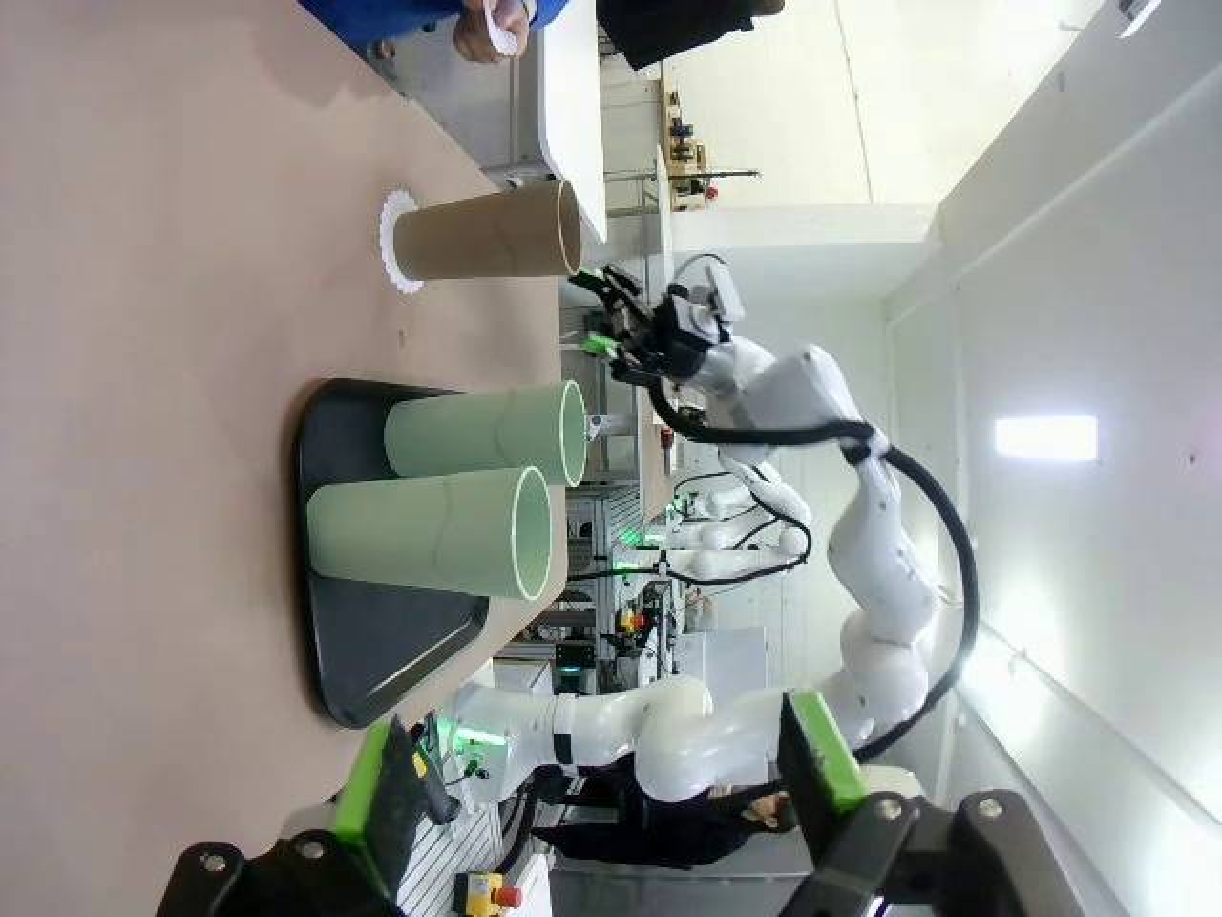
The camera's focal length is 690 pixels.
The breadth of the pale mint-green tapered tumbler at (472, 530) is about 70 mm.
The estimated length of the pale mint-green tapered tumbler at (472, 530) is 170 mm.
